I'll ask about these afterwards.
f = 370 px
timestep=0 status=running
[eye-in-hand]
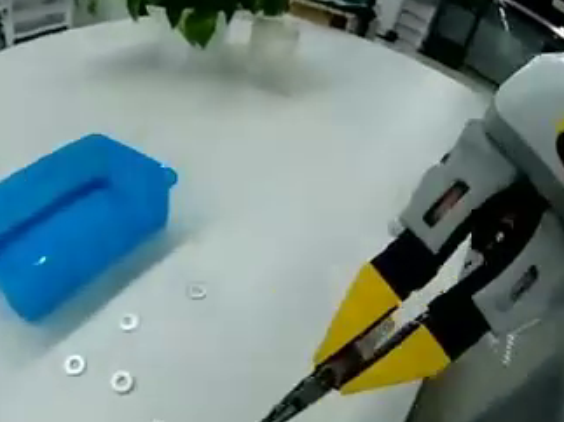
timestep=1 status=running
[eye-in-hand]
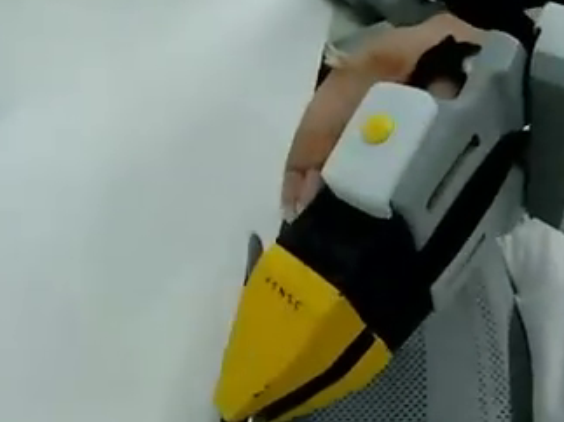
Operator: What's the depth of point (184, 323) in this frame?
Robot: Approximately 0.206 meters.
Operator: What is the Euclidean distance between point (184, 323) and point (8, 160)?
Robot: Approximately 0.153 meters.
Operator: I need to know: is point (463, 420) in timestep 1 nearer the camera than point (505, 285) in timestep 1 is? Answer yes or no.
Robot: Yes.
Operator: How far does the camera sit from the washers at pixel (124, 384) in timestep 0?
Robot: Approximately 0.202 meters.
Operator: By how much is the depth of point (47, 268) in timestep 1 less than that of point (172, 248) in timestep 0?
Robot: 0.137 meters.
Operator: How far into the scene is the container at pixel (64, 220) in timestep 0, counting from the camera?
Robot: Approximately 0.297 meters.
